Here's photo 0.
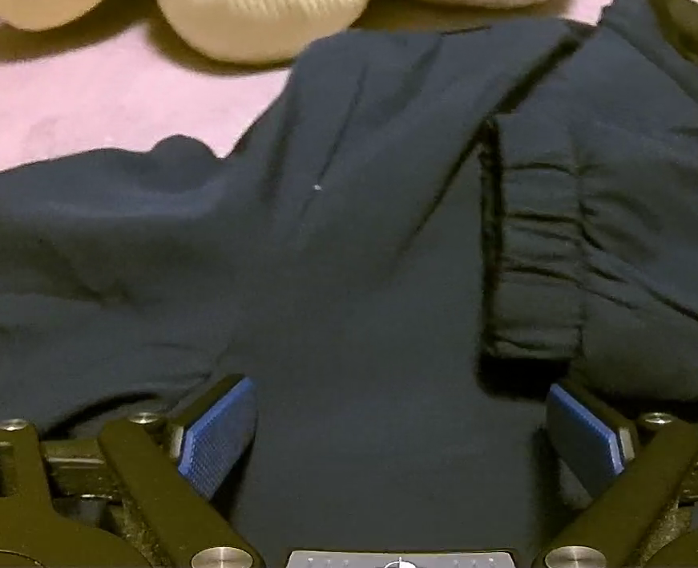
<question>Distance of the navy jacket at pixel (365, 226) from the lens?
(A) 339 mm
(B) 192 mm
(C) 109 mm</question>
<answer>B</answer>
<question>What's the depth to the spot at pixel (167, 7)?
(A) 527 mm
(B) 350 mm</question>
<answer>B</answer>
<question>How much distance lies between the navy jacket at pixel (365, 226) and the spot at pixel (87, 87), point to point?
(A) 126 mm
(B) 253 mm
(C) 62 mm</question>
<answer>B</answer>
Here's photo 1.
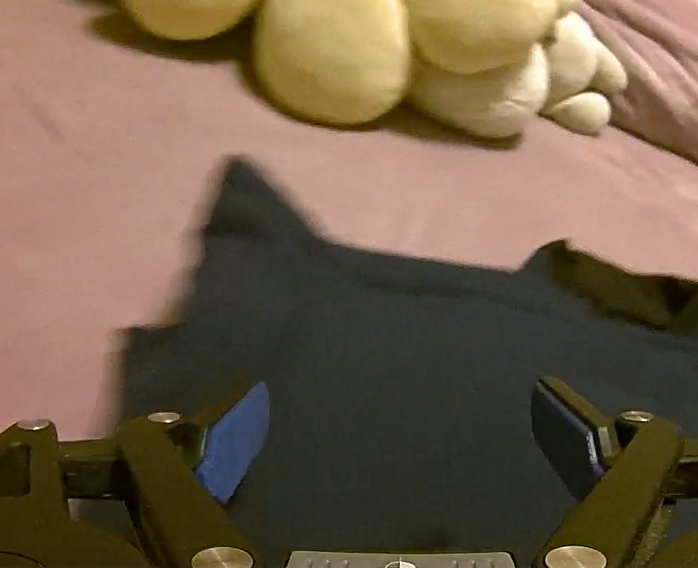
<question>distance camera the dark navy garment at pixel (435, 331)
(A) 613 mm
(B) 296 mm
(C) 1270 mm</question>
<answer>B</answer>
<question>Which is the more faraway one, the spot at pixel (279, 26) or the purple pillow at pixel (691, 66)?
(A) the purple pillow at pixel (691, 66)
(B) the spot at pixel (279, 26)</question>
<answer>A</answer>
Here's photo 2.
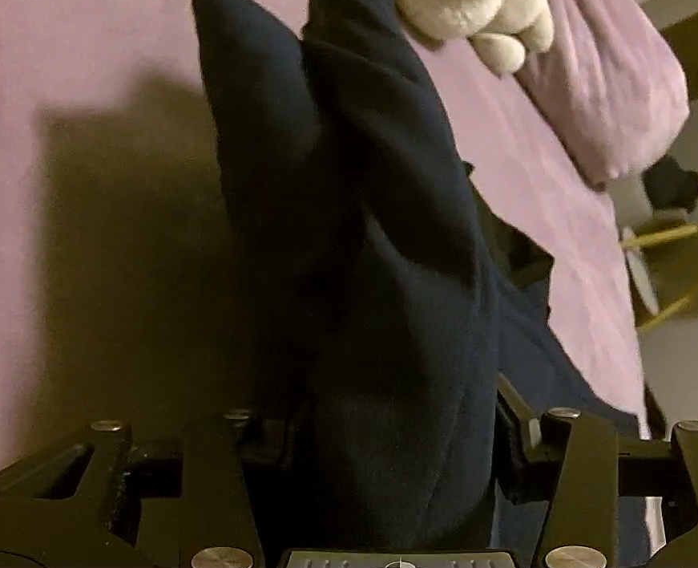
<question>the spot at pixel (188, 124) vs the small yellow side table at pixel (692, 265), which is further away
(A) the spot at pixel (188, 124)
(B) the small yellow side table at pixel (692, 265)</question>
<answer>B</answer>
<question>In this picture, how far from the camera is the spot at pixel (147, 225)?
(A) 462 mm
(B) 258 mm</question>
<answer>B</answer>
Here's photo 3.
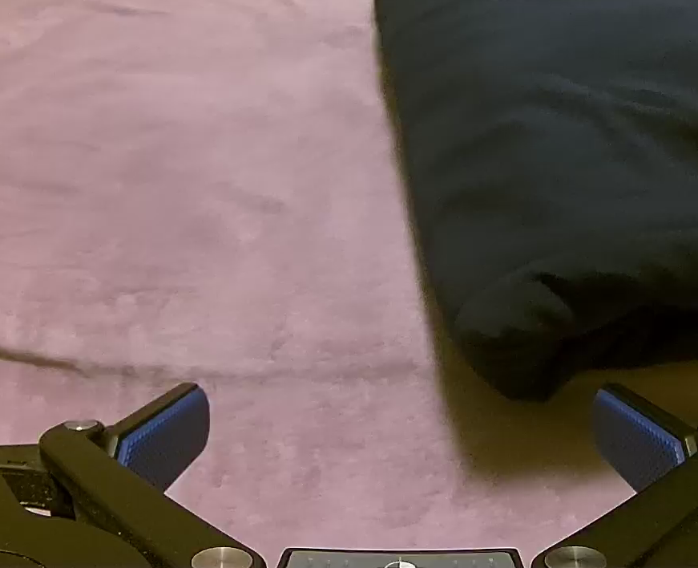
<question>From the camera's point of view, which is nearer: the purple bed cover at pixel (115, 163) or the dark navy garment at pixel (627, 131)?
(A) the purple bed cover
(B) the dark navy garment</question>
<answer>B</answer>
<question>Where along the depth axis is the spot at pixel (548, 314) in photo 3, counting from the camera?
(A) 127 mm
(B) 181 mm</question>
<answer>B</answer>
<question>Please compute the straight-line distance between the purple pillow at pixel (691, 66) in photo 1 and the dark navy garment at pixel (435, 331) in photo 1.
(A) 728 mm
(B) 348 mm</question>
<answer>A</answer>
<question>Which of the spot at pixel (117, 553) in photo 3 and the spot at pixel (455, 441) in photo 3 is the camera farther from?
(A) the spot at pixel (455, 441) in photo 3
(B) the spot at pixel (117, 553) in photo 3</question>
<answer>A</answer>
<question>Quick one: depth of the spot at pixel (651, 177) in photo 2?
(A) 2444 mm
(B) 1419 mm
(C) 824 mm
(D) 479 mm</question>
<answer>A</answer>
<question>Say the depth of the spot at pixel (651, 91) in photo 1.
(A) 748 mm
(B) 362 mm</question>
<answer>A</answer>
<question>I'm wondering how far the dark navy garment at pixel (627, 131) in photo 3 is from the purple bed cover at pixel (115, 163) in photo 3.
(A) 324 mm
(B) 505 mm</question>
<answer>A</answer>
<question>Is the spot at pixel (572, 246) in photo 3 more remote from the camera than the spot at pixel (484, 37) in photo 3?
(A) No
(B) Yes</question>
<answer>A</answer>
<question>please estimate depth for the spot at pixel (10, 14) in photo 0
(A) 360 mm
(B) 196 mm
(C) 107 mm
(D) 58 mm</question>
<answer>A</answer>
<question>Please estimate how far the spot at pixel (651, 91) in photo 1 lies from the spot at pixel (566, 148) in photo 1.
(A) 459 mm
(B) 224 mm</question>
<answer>B</answer>
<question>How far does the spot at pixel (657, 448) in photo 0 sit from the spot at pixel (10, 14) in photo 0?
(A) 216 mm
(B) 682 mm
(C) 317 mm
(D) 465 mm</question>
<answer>D</answer>
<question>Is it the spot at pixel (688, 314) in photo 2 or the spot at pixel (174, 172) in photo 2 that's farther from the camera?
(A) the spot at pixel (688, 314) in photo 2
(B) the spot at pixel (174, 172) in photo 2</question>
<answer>A</answer>
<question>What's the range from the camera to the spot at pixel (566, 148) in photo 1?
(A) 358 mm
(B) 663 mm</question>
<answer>B</answer>
